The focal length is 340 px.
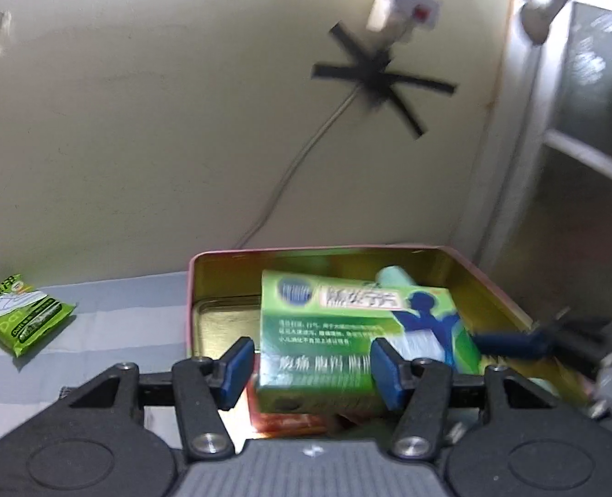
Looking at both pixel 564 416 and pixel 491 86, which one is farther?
pixel 491 86

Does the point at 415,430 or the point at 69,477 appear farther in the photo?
the point at 415,430

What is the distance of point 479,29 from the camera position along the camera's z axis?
401 mm

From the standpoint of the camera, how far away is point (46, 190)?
0.946 feet

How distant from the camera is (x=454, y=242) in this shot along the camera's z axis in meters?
0.604

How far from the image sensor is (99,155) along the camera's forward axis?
0.302 m

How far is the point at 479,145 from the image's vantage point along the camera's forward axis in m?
0.520

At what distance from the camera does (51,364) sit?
0.232 meters

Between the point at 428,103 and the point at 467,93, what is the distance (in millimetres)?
85

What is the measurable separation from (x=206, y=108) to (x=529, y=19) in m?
0.368

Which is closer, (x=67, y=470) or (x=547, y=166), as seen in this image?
(x=67, y=470)

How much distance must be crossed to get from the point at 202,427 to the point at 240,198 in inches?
13.91

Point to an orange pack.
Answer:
[287,422]

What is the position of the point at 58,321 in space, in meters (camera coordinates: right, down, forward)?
(-0.241, 0.067, 0.265)

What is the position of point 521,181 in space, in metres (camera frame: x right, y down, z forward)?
(0.365, -0.119, 0.496)

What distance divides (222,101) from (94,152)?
0.475 ft

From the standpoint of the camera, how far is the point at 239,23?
0.968ft

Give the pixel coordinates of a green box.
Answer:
(346, 332)

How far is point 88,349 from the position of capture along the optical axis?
26.1 cm
